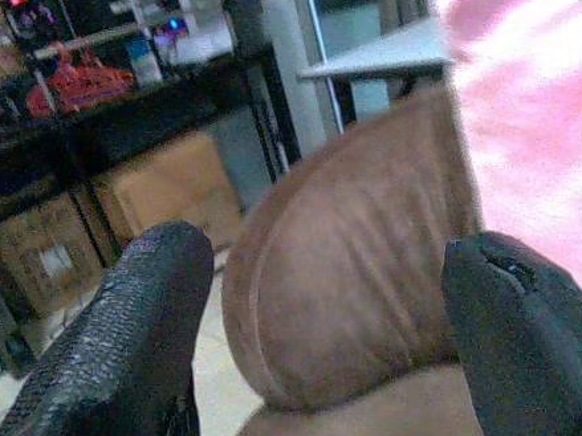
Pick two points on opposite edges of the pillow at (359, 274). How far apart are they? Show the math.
Actual span ~ 32.3 cm
Opposite edges: (313, 155), (399, 375)
Span in pixels = sqrt((399 - 313)**2 + (375 - 155)**2) = 236 px
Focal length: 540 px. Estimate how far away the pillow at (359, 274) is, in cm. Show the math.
Depth = focal length * actual span / span in pixels = 540 * 32.3 / 236 = 73.9 cm
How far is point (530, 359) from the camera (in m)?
0.070
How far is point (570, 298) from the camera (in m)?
0.070
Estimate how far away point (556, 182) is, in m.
0.239
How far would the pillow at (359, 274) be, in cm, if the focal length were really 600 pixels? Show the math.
Depth = focal length * actual span / span in pixels = 600 * 32.3 / 236 = 82.1 cm
